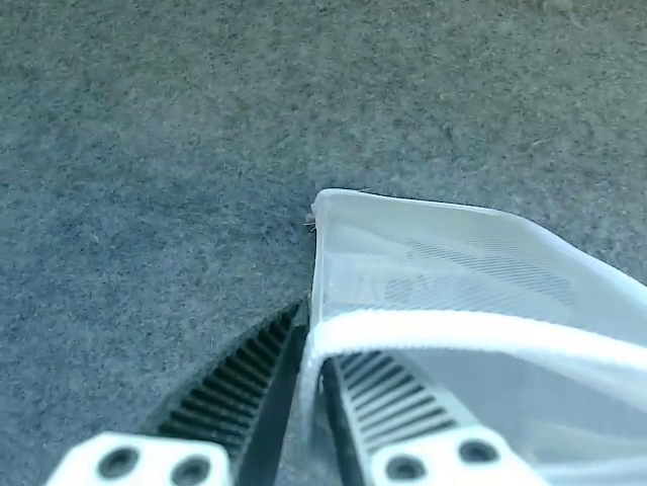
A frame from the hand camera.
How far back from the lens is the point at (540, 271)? 0.262 m
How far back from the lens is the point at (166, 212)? 0.288 m
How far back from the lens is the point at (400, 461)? 0.073 m
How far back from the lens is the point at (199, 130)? 0.304 m
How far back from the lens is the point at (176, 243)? 0.282 m
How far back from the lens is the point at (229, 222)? 0.286 m
